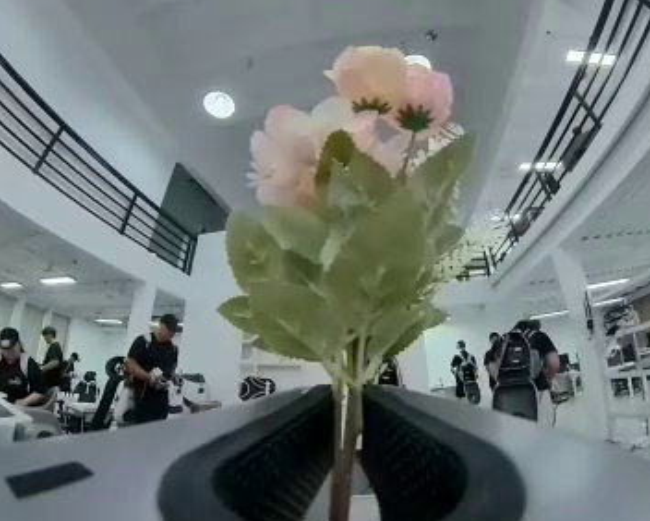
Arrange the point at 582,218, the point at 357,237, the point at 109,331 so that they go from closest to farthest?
the point at 357,237 → the point at 582,218 → the point at 109,331

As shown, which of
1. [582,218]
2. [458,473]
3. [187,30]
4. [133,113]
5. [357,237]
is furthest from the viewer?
[133,113]

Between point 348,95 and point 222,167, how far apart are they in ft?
20.324

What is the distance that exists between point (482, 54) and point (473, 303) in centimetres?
409.7

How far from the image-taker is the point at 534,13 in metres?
2.093

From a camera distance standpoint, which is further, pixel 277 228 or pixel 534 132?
pixel 534 132

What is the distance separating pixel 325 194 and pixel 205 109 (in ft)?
17.372

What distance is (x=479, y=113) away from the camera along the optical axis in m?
3.799

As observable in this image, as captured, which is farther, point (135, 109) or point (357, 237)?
point (135, 109)

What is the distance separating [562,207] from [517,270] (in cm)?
155.8

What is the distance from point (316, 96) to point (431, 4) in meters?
2.270

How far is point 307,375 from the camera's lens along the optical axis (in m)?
3.532

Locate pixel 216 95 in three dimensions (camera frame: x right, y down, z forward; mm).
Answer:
(-1754, -2577, 3909)

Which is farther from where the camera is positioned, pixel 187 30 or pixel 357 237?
pixel 187 30

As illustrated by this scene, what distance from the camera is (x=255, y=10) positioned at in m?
2.947

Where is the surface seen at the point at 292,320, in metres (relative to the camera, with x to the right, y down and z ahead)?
(-0.012, 0.022, 0.101)

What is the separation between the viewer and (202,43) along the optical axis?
3301 millimetres

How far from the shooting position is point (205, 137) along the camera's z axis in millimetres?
4869

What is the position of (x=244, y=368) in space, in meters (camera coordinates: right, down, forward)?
(-1.139, 1.516, 3.792)

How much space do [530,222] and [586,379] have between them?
88.20 inches

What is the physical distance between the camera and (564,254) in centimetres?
257.9

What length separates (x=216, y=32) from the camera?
125.16 inches

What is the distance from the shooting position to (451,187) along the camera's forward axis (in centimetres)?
9.8
